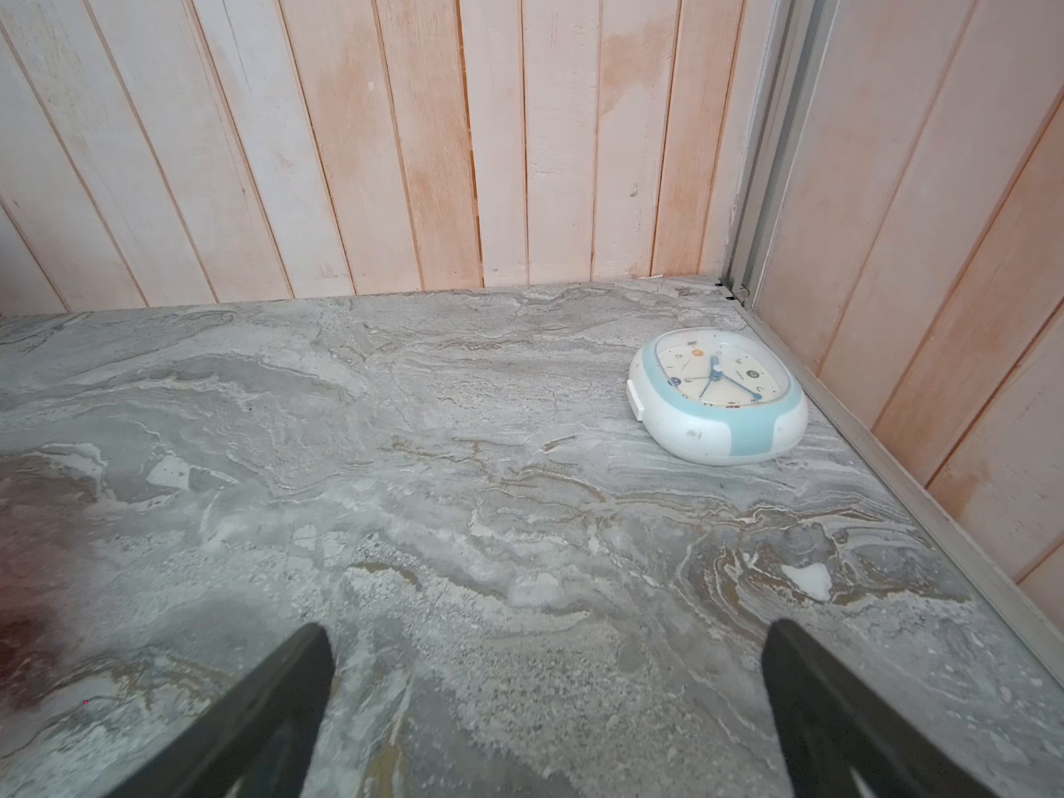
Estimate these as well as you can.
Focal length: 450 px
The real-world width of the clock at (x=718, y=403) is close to 9.9 centimeters.
